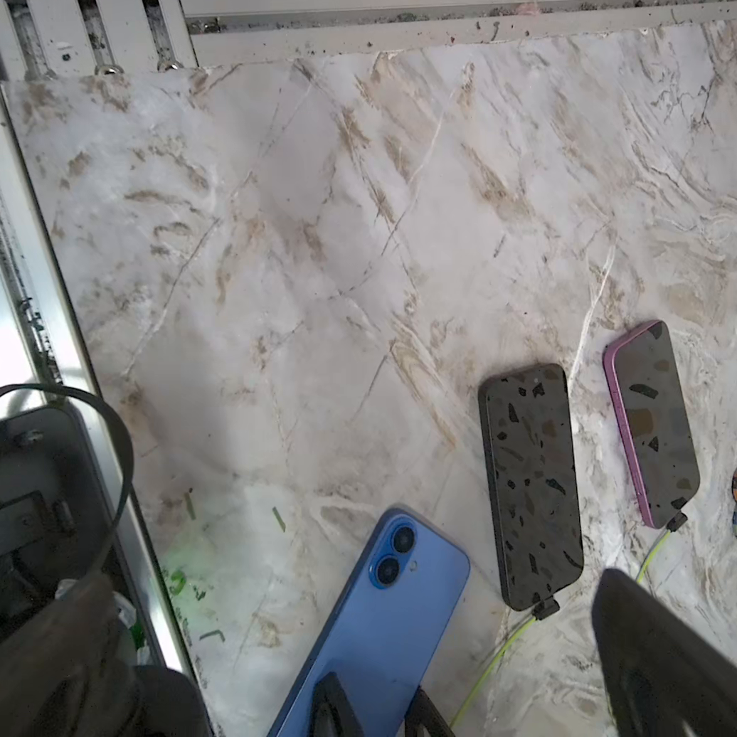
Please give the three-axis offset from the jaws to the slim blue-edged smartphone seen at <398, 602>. 2.5 cm to the right, 16.3 cm down, 11.3 cm forward
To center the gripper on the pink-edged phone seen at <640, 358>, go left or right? Right
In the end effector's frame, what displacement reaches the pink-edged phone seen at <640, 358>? 21.7 cm to the right, 9.6 cm down, 25.2 cm forward
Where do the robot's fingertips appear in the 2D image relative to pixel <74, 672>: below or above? Above
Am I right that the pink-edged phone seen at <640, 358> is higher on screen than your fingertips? Yes
